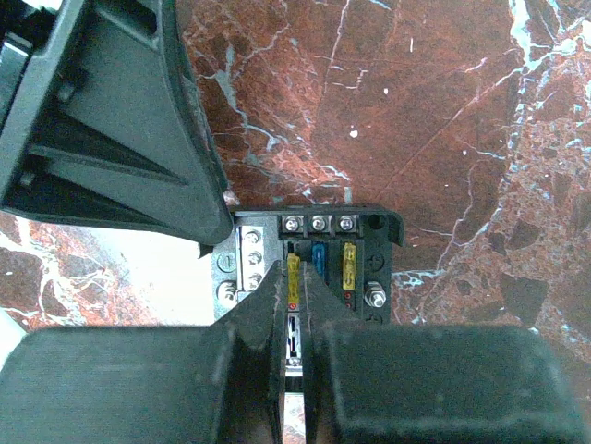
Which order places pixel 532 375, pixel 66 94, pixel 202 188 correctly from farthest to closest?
pixel 202 188 > pixel 66 94 > pixel 532 375

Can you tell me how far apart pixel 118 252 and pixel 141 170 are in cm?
9.1

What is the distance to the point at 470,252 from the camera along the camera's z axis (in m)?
0.183

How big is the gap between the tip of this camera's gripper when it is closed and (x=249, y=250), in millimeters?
22

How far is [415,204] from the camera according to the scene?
0.180m

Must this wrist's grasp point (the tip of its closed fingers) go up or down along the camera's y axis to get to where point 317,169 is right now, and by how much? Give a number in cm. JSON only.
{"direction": "up", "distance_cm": 4.5}

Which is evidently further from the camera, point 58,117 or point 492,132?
point 492,132

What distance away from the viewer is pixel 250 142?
7.01 inches

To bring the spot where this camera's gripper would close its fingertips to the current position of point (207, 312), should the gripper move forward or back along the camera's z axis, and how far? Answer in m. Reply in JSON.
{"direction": "forward", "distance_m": 0.044}

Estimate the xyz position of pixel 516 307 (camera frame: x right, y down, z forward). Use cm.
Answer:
(11.3, 4.3, 18.6)

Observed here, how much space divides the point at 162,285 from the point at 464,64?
0.185 meters

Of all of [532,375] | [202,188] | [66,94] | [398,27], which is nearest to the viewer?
[532,375]

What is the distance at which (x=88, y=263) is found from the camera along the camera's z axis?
7.50 inches

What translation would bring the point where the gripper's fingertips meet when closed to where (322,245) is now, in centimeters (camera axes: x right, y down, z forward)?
(1.7, -0.9, 1.1)

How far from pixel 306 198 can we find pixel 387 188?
0.040 m

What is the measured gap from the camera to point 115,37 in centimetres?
8.9

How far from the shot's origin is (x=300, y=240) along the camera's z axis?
0.532 ft

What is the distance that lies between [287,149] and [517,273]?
132 mm

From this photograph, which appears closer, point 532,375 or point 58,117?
point 532,375

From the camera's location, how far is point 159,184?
4.91 inches

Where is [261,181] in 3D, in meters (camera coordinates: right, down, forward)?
(-0.018, -0.021, 0.181)

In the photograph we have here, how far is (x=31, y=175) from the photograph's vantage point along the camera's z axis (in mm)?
108

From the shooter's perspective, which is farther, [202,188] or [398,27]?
[398,27]

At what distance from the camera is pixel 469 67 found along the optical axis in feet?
0.554

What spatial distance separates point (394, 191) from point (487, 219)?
48 millimetres

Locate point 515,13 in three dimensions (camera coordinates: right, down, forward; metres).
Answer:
(0.100, -0.097, 0.165)

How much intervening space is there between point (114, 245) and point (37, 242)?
0.042m
